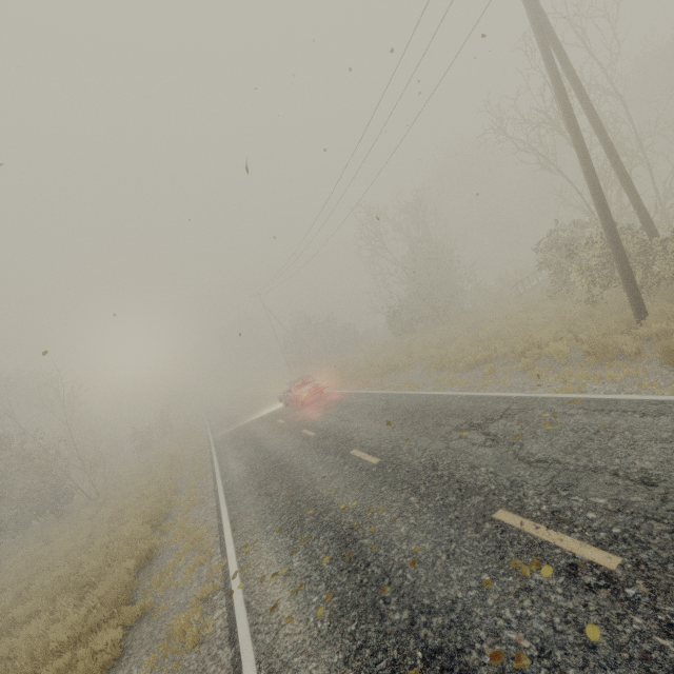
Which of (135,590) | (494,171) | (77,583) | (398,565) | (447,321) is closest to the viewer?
(398,565)

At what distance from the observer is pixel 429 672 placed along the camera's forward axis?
3201mm

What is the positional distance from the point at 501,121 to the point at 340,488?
17.5 meters

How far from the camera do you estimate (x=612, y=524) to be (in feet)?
12.3

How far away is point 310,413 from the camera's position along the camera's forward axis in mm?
16406

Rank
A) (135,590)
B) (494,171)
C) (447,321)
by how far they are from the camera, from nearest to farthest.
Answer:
(135,590) < (447,321) < (494,171)

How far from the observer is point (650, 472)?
13.8 feet

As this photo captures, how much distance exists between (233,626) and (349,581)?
80.9 inches

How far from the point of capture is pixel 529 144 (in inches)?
573

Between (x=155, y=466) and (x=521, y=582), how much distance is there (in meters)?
24.8

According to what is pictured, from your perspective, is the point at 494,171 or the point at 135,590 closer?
the point at 135,590

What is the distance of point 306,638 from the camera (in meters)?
4.23

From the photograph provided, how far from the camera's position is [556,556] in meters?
3.68

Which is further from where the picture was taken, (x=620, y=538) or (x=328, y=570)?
(x=328, y=570)

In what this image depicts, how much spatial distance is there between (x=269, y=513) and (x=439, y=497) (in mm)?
4454

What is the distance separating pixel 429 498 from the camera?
5.68 m

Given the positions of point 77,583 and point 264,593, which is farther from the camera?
point 77,583

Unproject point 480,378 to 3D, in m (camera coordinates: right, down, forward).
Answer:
(4.71, 1.36, 11.03)

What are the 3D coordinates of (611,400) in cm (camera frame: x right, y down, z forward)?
(506, 117, 621)

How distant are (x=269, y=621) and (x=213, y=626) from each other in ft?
4.64

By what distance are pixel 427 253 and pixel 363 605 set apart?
2385cm

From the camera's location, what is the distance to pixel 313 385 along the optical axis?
1878 centimetres
